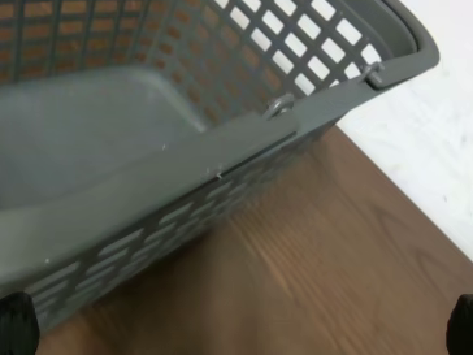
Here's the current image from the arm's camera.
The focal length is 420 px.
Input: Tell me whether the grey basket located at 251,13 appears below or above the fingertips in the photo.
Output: The grey basket located at 251,13 appears above the fingertips in the photo.
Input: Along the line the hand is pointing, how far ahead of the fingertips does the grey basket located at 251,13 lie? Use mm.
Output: 400mm ahead.
